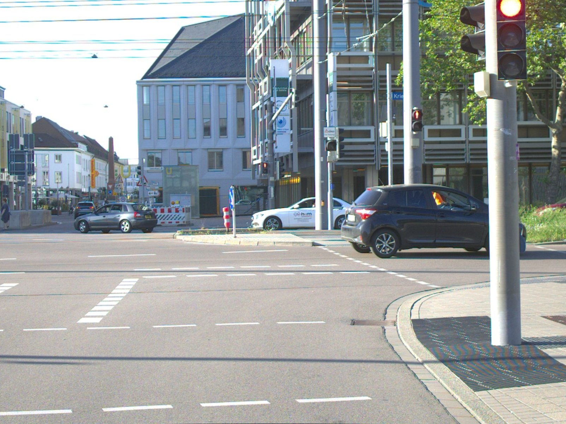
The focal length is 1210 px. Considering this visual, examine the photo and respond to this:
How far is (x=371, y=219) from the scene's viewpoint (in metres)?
24.8

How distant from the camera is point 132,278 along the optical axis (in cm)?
2032

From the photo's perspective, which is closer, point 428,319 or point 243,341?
point 243,341

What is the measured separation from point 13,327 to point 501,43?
4997 cm

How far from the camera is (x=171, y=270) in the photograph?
72.8 feet

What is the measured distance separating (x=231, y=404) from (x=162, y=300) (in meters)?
7.98

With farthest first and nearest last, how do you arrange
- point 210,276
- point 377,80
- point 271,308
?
point 377,80 → point 210,276 → point 271,308

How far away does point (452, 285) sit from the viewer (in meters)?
19.0

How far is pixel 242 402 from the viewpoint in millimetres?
8682

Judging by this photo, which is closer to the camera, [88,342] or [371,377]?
[371,377]

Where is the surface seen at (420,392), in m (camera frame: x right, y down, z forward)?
(1.02, 1.33, 9.02)

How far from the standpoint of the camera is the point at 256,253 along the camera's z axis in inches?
1046

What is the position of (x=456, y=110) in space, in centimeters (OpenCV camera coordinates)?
(1008, -589, 7067)

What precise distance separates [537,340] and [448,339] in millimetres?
866

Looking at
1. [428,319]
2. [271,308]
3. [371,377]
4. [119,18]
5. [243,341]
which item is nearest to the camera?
[371,377]

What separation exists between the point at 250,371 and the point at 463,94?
194ft

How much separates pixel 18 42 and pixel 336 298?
1958 centimetres

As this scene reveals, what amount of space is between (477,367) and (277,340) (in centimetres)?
259

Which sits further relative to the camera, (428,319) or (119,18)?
(119,18)

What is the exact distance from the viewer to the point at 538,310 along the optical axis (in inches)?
578

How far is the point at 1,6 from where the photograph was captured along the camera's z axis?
1319 inches

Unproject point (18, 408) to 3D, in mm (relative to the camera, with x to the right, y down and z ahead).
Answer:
(-1846, 1362, 8431)

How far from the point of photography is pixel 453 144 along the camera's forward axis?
66272 mm
